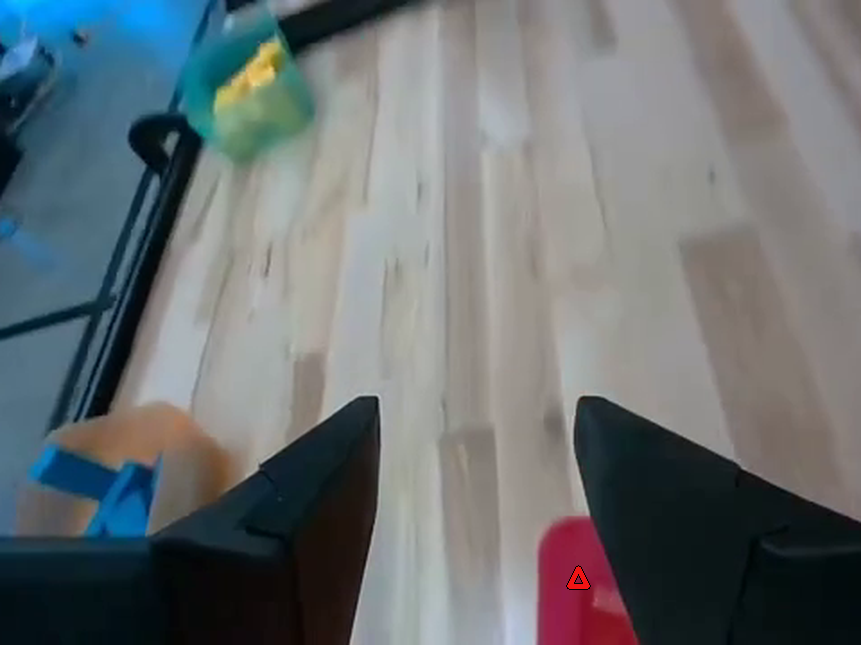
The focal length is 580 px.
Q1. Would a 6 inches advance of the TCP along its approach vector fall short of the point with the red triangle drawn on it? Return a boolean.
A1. False

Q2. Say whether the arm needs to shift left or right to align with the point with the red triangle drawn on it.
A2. Hmm, right.

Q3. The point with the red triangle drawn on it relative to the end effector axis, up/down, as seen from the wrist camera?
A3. That's 5.7 inches down, gripper frame.

